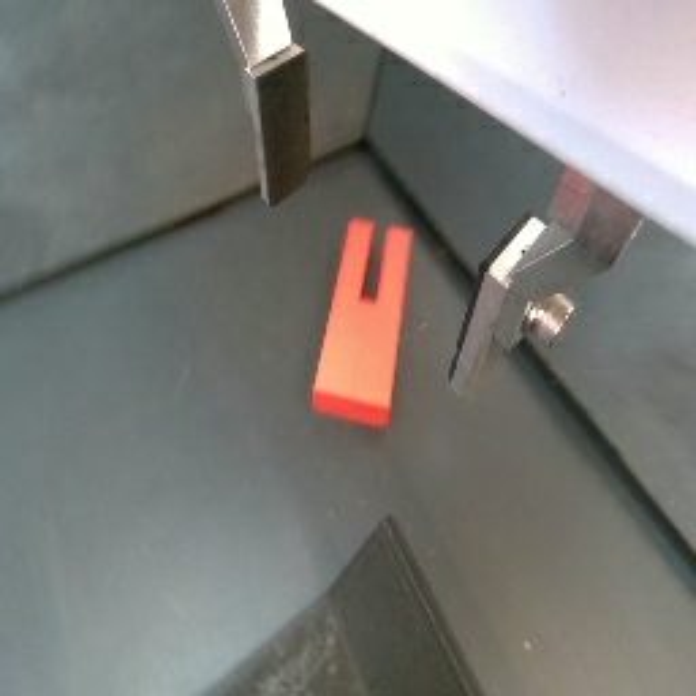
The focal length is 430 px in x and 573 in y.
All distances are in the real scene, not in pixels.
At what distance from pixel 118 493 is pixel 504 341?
185mm

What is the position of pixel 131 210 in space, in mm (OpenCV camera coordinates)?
(-134, -68, 273)

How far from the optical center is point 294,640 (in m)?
0.171

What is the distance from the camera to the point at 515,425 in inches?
8.94

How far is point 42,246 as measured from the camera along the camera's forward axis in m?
0.256

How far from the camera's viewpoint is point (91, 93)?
25.6 centimetres

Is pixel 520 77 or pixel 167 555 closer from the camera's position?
pixel 520 77

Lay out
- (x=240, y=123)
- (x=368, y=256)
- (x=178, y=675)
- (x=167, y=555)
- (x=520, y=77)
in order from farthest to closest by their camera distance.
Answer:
(x=240, y=123), (x=368, y=256), (x=167, y=555), (x=178, y=675), (x=520, y=77)

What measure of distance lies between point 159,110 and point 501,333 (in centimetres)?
25.3

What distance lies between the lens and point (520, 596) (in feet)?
0.615

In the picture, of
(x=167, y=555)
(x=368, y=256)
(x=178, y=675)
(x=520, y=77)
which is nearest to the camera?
(x=520, y=77)

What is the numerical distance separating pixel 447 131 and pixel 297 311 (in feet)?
0.448

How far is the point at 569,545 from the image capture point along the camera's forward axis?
198mm

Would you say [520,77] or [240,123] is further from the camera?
[240,123]

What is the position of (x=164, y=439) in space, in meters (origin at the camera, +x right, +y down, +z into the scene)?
(-0.090, 0.034, 0.219)

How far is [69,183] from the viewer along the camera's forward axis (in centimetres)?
25.8

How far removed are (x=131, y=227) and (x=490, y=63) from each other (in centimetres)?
25.7

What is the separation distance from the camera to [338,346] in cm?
22.9

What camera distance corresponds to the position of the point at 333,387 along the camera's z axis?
21.7 cm

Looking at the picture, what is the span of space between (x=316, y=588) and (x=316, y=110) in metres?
0.244

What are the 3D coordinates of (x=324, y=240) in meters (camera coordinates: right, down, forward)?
(-0.010, -0.056, 0.288)

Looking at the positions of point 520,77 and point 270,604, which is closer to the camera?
point 520,77

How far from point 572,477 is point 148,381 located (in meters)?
0.227
